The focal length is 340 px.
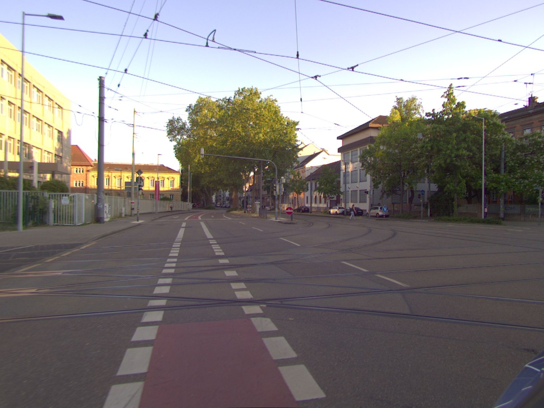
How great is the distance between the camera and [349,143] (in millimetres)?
67309

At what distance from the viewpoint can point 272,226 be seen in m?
23.5

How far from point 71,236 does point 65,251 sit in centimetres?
479

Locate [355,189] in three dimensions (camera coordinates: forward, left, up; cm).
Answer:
(6476, -1587, 258)

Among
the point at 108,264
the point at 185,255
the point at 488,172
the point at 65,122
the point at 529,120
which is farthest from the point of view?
the point at 65,122

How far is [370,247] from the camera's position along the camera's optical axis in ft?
40.8

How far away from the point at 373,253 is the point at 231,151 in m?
32.8

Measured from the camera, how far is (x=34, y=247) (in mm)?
11758

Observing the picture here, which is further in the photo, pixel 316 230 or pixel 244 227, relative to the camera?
pixel 244 227

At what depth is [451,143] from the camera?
35.4 metres

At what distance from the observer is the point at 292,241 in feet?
46.3

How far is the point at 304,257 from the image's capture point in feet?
32.5

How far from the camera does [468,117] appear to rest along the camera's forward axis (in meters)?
36.3

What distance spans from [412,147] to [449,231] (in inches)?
898

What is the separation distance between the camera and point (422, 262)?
904 centimetres

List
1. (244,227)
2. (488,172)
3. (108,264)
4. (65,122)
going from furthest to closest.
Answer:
(65,122), (488,172), (244,227), (108,264)

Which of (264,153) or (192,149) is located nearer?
(264,153)

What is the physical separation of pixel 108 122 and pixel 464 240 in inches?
900

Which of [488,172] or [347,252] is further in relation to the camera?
[488,172]

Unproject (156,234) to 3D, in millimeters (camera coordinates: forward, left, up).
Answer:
(17372, 5944, -1531)

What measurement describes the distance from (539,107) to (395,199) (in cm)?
2405

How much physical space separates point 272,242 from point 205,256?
14.7 ft

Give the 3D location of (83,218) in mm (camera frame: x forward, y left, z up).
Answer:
(21445, 12115, -860)
